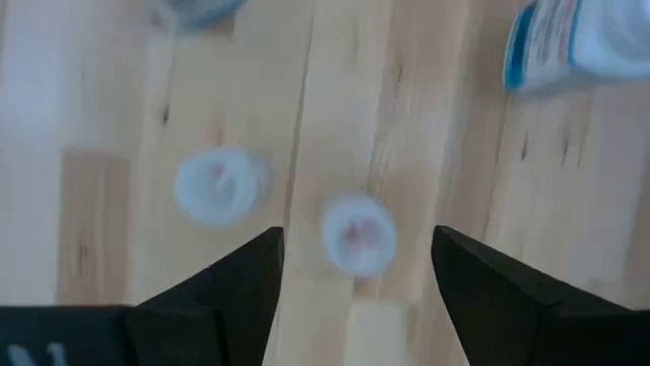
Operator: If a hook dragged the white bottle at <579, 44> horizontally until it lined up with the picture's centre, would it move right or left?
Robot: left
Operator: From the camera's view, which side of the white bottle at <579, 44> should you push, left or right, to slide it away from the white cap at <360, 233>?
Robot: left
